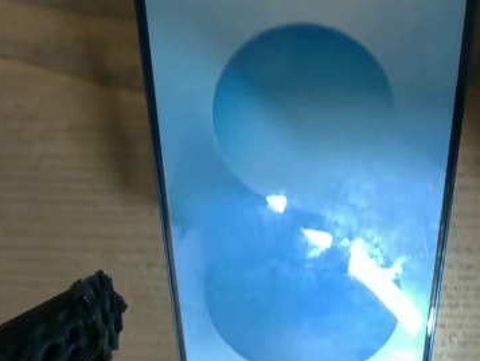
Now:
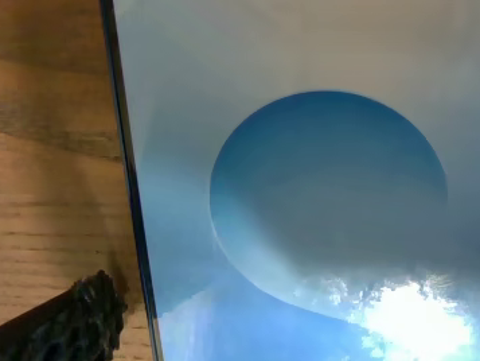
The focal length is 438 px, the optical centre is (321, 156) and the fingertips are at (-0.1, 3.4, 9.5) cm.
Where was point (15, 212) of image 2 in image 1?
[52, 137]
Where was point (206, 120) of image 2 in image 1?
[209, 48]
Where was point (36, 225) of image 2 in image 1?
[69, 148]
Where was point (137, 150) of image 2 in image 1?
[157, 79]
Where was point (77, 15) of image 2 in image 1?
out of view
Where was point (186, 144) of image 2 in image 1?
[193, 72]
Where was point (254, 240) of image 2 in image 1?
[248, 148]
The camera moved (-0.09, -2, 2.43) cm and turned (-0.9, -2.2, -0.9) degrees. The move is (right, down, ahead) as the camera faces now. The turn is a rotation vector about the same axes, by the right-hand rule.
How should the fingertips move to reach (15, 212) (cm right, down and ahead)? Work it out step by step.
In image 1: (52, 137)
Lens distortion: small
Corrected for the turn = (52, 137) rotated by (0.9, 2.2, 0.9) degrees = (75, 127)
Disparity in y = 127 - 212 = -85 px
Pixels from centre = 127 - 156 = -29 px
Depth = (focal length × move down - pixels from centre × move ahead) / disparity = (438 × (-2) - (-29) × 2.43) / (-85) = (-876 - (-70.47)) / (-85) = -805.53 / (-85) = 9.5 cm
Right of the camera = (x - centre x) × depth / focal length = (15 - 321) × 9.5 / 438 = -6.6 cm
Down from the camera = (y - centre y) × depth / focal length = (212 - 156) × 9.5 / 438 = 1.2 cm
From the fingertips = (right, down, depth) - fingertips = (-6.6, 1.2, 9.5) - (-0.1, 3.4, 9.5) = (-6.5, -2.2, 0.0) cm
Is that point where the fingertips would close? no
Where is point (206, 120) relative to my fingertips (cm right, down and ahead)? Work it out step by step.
In image 1: (209, 48)
Lens distortion: small
Corrected for the turn = (209, 48) rotated by (0.9, 2.2, 0.9) degrees = (228, 40)
Disparity in y = 40 - 120 = -80 px
Pixels from centre = 40 - 156 = -116 px
Depth = (focal length × move down - pixels from centre × move ahead) / disparity = (438 × (-2) - (-116) × 2.43) / (-80) = (-876 - (-281.88)) / (-80) = -594.12 / (-80) = 7.4 cm
Right of the camera = (x - centre x) × depth / focal length = (206 - 321) × 7.4 / 438 = -1.9 cm
Down from the camera = (y - centre y) × depth / focal length = (120 - 156) × 7.4 / 438 = -0.6 cm
From the fingertips = (right, down, depth) - fingertips = (-1.9, -0.6, 7.4) - (-0.1, 3.4, 9.5) = (-1.8, -4.0, -2.1) cm
Is that point where the fingertips would close? no
